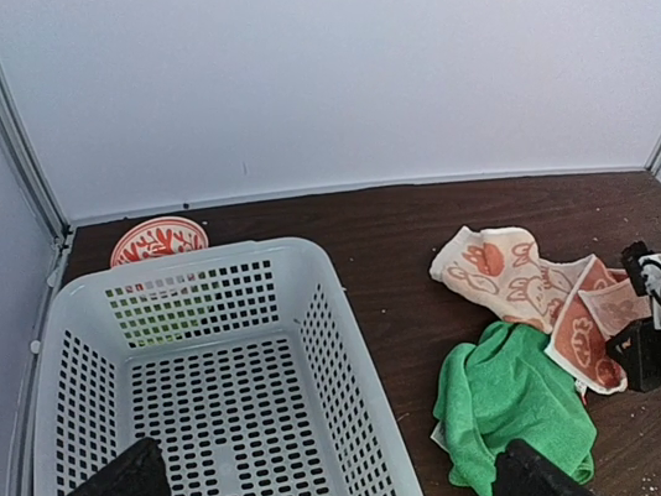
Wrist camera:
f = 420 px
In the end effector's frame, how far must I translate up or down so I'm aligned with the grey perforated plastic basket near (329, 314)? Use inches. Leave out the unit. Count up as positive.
-4.2
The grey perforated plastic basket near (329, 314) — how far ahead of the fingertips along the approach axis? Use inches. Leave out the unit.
9.3
